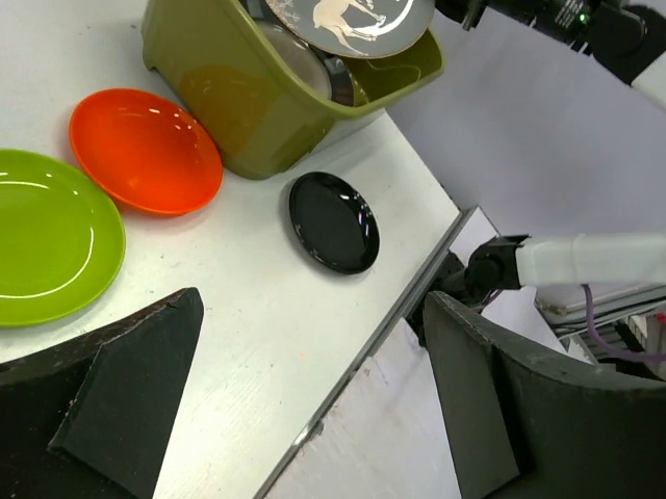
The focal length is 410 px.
[INFO] the black plate at (334, 222) offset from the gripper tips along pointing direction: 12 in
[INFO] TCP lateral offset to the grey deer-patterned plate at (350, 28): 1 in right
[INFO] range to the grey deer-patterned plate at (350, 28): 17 in
[INFO] the black plate at (334, 222) L/R of the gripper: right
